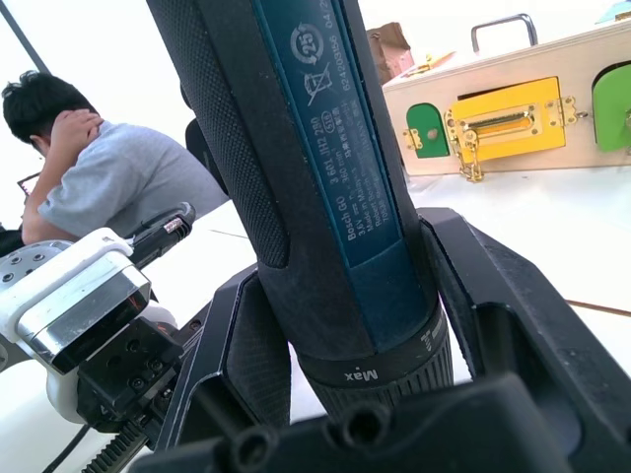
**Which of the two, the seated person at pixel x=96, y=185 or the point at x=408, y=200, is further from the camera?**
The seated person at pixel x=96, y=185, by depth.

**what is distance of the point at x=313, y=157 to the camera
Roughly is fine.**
About 62mm from the camera.

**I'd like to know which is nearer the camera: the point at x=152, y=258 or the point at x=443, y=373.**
Looks like the point at x=443, y=373.

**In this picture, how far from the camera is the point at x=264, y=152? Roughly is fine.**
That's 63mm.

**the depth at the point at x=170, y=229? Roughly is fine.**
Depth: 167mm.

